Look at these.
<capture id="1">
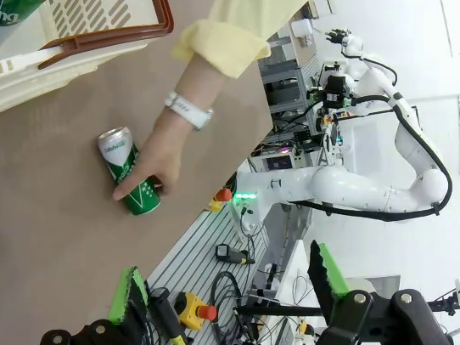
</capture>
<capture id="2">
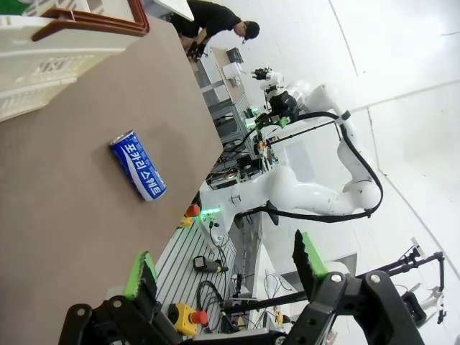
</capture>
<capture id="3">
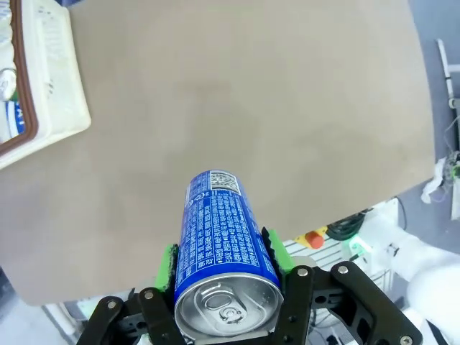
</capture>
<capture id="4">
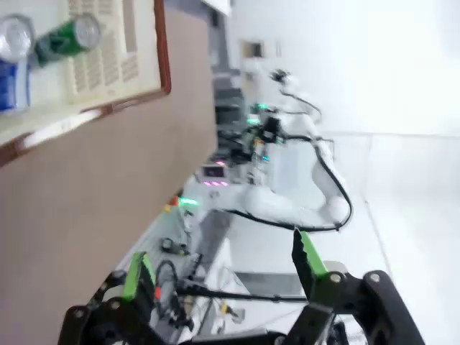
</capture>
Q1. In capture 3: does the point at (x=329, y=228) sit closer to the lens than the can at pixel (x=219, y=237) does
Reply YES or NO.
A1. NO

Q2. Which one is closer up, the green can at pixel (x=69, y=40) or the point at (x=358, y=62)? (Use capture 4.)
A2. the green can at pixel (x=69, y=40)

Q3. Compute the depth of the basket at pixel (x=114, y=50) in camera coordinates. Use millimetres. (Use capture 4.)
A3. 328 mm

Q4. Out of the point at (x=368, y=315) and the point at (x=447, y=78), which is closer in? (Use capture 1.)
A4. the point at (x=368, y=315)

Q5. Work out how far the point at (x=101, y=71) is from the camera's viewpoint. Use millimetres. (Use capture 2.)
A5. 458 mm

